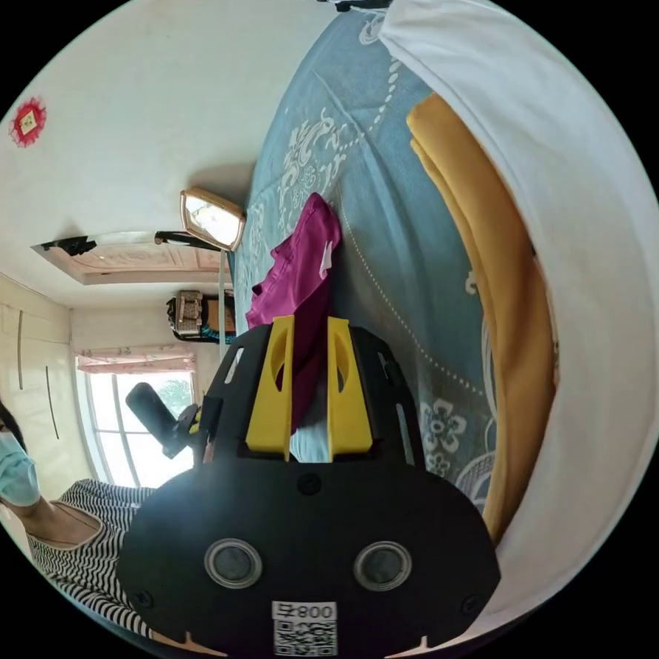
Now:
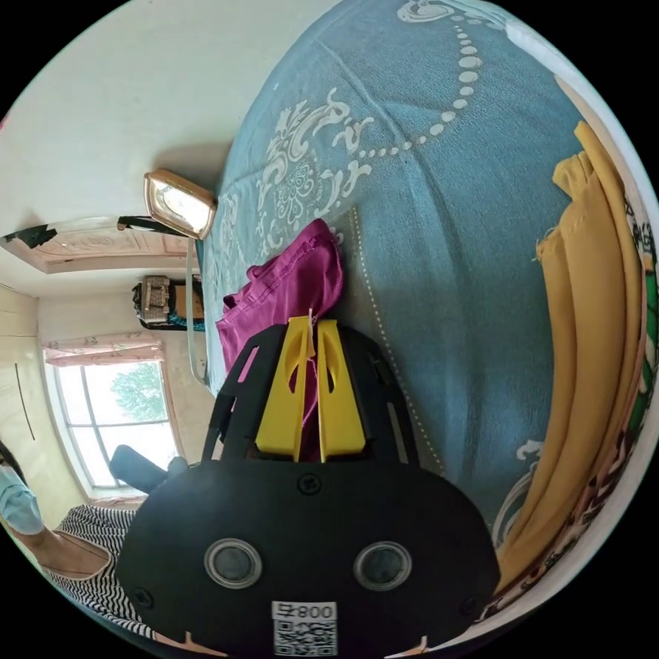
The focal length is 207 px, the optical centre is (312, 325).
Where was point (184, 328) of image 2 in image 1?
[216, 340]
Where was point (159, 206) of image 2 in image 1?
[194, 221]
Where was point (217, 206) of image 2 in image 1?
[246, 218]
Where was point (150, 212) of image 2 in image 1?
[186, 227]
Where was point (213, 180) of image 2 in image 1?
[242, 196]
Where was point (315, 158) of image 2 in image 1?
[315, 160]
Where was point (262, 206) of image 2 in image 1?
[282, 204]
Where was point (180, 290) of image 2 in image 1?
[213, 304]
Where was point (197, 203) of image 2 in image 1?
[229, 216]
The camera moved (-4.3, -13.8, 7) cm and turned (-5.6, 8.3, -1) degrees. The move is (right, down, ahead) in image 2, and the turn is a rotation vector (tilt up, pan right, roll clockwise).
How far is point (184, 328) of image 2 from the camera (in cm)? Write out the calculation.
Match in image 1: (216, 340)
Lens distortion: too large to triangulate
Depth by eye: about 313.3 cm
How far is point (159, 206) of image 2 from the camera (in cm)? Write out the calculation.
Match in image 1: (194, 221)
Lens distortion: too large to triangulate
Depth by eye: about 103.7 cm
